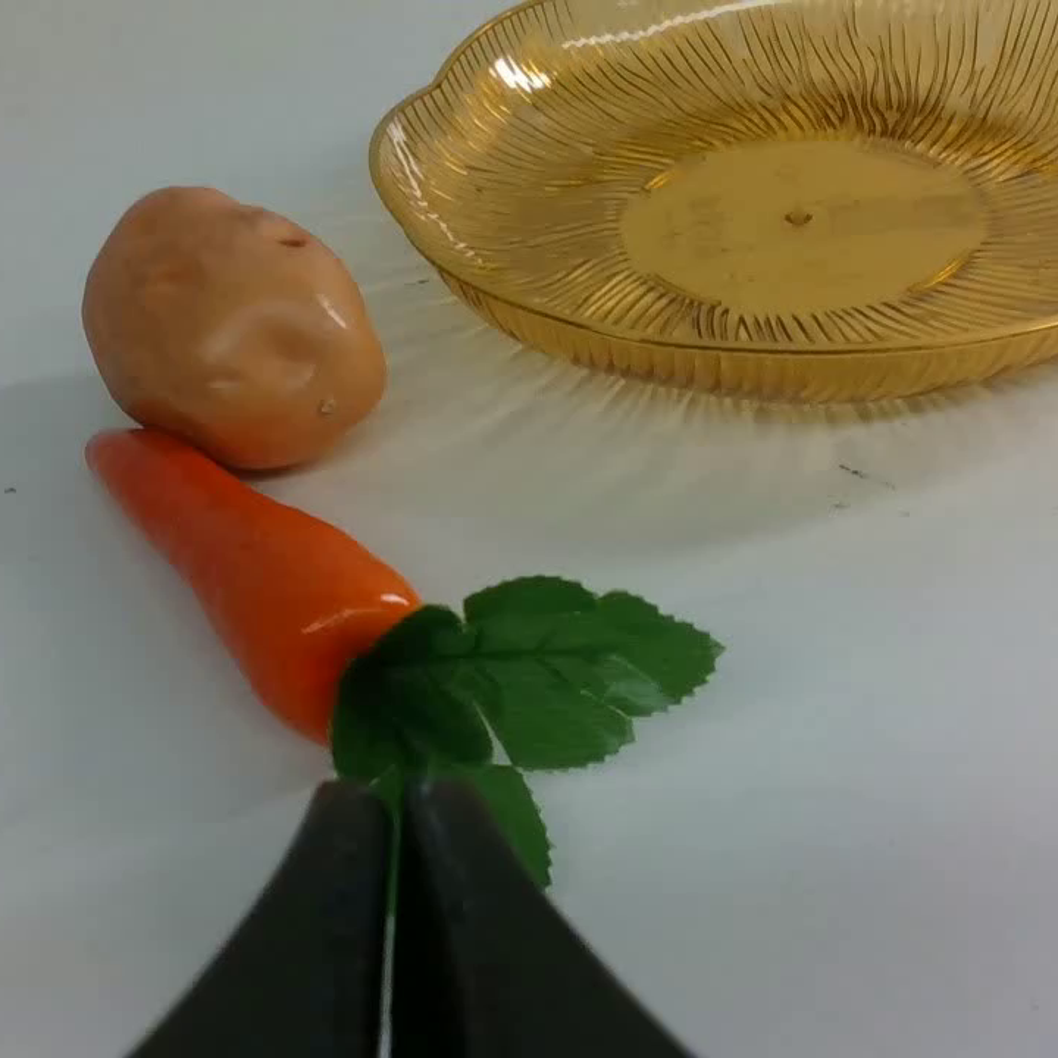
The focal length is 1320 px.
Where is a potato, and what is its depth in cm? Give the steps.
Location: (234, 325)
Edges: (95, 262), (378, 402)
Apparent size = sqrt((378 - 95)^2 + (402 - 262)^2) = 316 px
Real size: about 8.2 cm
Depth = focal length * real size / apparent size = 1320 * 8.2 / 316 = 34.3 cm
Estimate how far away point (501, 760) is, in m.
0.246
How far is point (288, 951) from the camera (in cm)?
8.5
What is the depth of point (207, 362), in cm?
32.7
